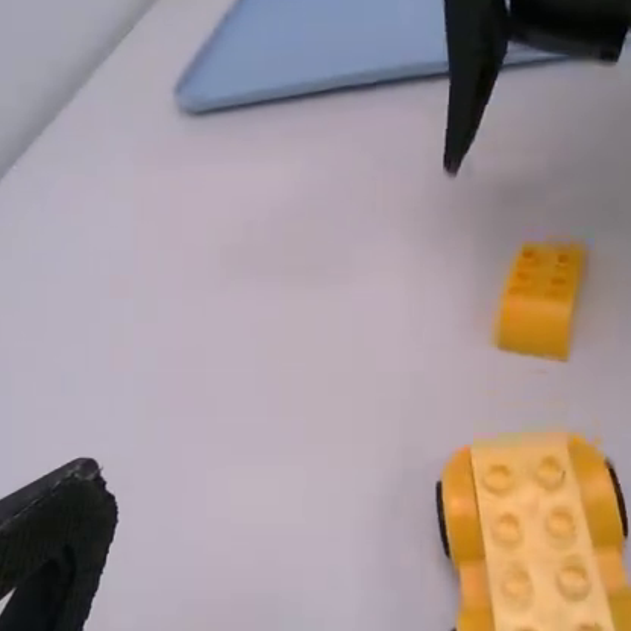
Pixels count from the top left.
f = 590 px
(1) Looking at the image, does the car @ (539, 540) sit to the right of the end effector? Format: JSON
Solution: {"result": true}
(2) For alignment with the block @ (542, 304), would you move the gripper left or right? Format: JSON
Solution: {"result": "right"}
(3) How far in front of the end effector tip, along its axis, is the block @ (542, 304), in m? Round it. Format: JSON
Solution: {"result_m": 0.16}
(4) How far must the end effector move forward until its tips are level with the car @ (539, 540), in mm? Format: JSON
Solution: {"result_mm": 54}
